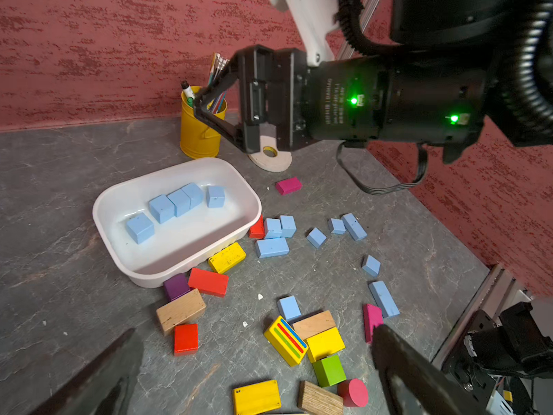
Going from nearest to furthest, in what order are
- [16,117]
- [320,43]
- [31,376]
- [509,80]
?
[509,80] < [320,43] < [31,376] < [16,117]

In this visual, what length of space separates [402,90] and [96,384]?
19.7cm

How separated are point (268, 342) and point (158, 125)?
0.502 m

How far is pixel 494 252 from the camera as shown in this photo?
0.683m

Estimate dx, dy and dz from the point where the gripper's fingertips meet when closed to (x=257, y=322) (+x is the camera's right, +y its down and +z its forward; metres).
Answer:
(-0.023, 0.119, 0.270)

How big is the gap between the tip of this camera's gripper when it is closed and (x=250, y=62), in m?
0.150

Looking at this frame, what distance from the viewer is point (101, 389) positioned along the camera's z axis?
0.220 feet

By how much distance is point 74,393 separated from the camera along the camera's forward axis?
0.059 m

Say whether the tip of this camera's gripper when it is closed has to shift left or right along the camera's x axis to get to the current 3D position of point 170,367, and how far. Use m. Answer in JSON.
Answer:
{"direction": "left", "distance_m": 0.130}

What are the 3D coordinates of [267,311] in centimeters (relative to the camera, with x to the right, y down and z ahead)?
(-1.6, 15.9, 38.2)

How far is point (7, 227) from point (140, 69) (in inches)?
14.18

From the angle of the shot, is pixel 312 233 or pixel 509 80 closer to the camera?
pixel 509 80

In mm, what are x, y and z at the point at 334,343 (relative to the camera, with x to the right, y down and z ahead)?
(89, 199, 376)

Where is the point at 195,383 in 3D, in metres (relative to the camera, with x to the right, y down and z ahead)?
(-0.105, 0.212, 0.293)

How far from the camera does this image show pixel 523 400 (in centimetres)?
45.2

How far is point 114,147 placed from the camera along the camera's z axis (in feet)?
1.509

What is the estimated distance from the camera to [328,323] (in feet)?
1.290

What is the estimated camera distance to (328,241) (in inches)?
20.36

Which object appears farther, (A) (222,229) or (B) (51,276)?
(A) (222,229)

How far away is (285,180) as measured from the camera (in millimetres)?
562

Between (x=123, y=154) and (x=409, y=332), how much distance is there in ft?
2.119

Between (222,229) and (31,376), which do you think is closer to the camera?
(31,376)

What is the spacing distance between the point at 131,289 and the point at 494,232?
2.823 ft

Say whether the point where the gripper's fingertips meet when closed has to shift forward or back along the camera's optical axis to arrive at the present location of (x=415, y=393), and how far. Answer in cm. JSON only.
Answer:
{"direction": "back", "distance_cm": 2.0}

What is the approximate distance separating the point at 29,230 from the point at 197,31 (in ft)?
1.541

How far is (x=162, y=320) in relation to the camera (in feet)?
0.963

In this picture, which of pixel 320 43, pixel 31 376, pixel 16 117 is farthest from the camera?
pixel 16 117
